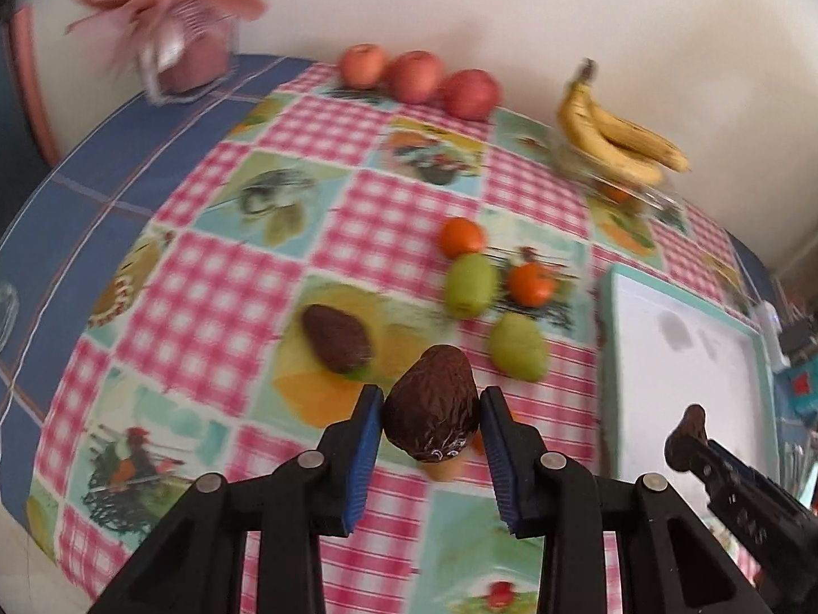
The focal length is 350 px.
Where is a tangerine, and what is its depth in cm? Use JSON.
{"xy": [460, 235], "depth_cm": 26.3}
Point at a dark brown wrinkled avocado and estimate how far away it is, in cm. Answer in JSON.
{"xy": [432, 411], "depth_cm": 11.0}
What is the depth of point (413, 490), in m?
0.189
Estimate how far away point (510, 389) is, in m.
0.239
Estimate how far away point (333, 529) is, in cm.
6.2
